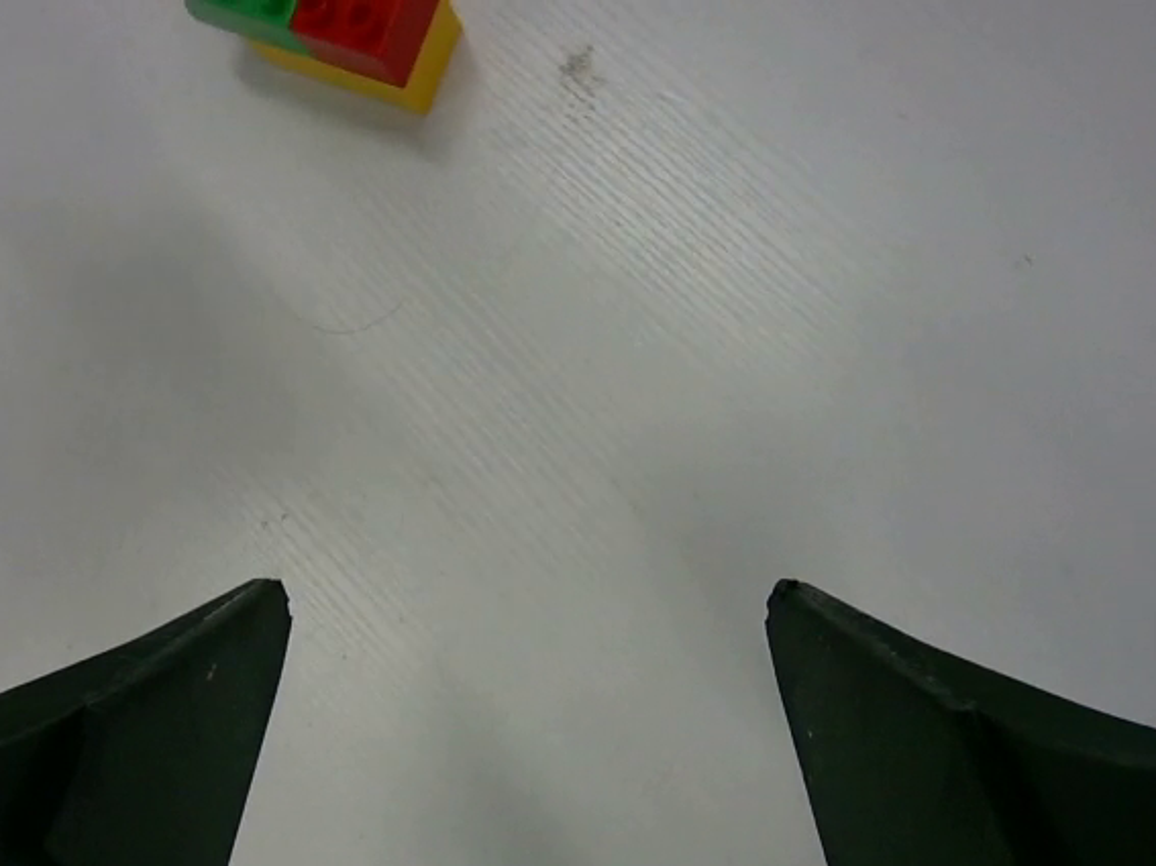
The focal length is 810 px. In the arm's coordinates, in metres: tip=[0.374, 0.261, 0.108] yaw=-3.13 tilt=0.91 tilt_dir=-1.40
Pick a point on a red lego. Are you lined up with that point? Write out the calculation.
Red lego: at (370, 39)
Where the gripper would land, going straight down: (597, 566)
Gap right in the picture ≈ -0.056 m
Gap up in the picture ≈ 0.150 m
Picture right, in the arm's axes = (cos(yaw), sin(yaw)) = (cos(-3.13), sin(-3.13)) = (-1.000, -0.012)
Picture up, in the arm's axes = (-sin(yaw), cos(yaw)) = (0.012, -1.000)
Move = gap right · picture right + gap up · picture up = -0.056 · (-1.000, -0.012) + 0.150 · (0.012, -1.000) = (0.058, -0.149) m
New position = tip + move = (0.374, 0.261) + (0.058, -0.149) = (0.432, 0.112) m
Length of the move = √(0.058² + (-0.149)²) = 0.160 m
Lined up (within 0.02 m)? 0.160 ≥ 0.02, so no
